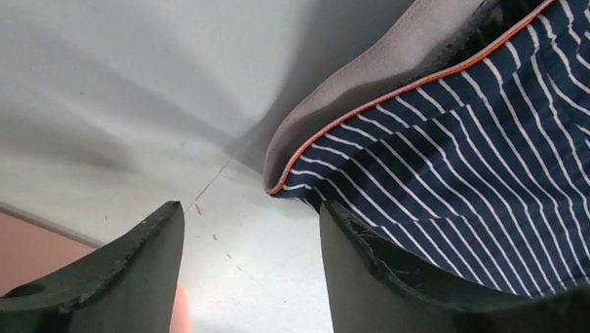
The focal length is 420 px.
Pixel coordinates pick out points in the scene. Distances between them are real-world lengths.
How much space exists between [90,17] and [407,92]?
0.101 meters

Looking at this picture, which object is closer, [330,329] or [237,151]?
[237,151]

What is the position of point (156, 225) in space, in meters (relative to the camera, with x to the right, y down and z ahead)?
(-0.038, 0.016, 0.111)

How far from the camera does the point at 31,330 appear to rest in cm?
4.6

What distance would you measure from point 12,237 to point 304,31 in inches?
5.15

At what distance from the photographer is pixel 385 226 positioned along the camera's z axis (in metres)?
0.185

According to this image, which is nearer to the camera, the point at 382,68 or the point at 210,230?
the point at 382,68

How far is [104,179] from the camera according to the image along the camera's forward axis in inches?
6.10

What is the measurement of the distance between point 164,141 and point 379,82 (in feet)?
0.261

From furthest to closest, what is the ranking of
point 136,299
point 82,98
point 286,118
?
1. point 286,118
2. point 82,98
3. point 136,299

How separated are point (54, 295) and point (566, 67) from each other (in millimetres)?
177

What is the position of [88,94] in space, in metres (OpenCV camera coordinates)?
(-0.068, -0.024, 0.132)

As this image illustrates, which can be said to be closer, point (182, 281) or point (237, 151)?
point (237, 151)

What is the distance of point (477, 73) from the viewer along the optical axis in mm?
141

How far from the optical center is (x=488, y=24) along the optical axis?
0.142m

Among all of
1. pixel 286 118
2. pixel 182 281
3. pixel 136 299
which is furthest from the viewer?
pixel 182 281

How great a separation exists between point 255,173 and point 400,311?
11.0 cm

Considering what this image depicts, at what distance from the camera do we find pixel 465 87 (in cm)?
14.4

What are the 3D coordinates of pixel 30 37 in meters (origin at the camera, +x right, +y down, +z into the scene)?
(-0.078, -0.038, 0.116)

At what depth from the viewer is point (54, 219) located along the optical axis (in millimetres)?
162

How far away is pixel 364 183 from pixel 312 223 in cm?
3.6

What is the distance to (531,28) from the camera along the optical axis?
0.442ft

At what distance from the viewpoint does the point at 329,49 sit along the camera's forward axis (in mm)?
141
